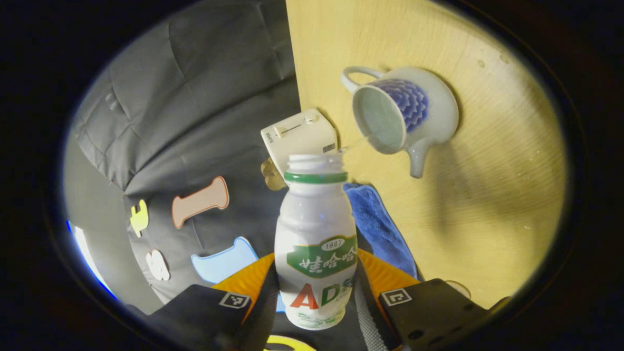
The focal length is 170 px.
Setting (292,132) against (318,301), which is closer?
(318,301)

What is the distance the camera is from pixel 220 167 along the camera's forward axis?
617 millimetres

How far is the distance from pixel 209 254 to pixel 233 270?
4.65 inches

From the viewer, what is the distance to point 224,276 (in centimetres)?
42.1

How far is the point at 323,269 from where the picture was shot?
3.31 inches

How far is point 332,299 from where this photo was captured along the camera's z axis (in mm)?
88

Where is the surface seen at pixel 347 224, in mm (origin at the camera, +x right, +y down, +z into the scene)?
(21, 33, 93)

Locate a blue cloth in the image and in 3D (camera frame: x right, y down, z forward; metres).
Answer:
(376, 229), at (0.138, 0.129, 0.321)

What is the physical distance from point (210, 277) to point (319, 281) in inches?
23.91

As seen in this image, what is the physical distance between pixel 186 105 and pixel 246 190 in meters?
0.578

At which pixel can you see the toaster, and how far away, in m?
(297, 140), 0.359 m

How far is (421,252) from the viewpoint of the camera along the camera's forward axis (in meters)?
0.228

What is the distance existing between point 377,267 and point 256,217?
1.568 ft

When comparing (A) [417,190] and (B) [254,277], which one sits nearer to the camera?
(B) [254,277]

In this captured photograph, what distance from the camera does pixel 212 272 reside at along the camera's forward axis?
426 millimetres

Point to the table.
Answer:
[479, 197]

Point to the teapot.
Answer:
(403,112)

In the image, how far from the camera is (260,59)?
548 mm

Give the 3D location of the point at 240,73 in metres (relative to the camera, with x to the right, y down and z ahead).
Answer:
(-0.312, -0.514, 0.564)

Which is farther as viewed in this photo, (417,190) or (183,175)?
(183,175)

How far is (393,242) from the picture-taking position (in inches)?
11.65

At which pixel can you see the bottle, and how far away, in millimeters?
(315,239), 84 millimeters
